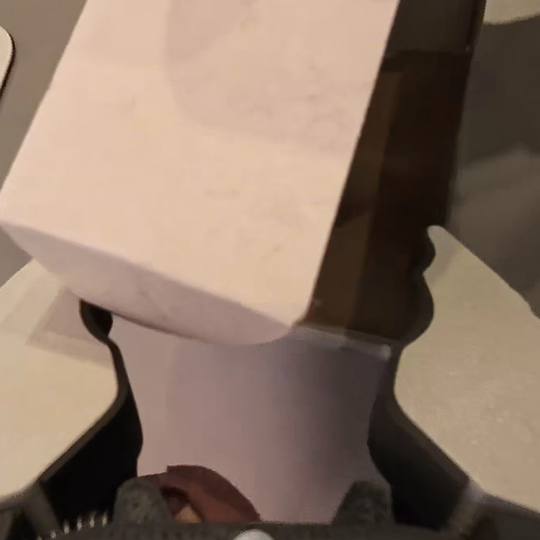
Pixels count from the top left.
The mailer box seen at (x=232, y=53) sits 2.7 in from the camera.
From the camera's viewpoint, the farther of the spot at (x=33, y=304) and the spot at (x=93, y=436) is the spot at (x=33, y=304).
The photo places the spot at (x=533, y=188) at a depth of 7.5 in.
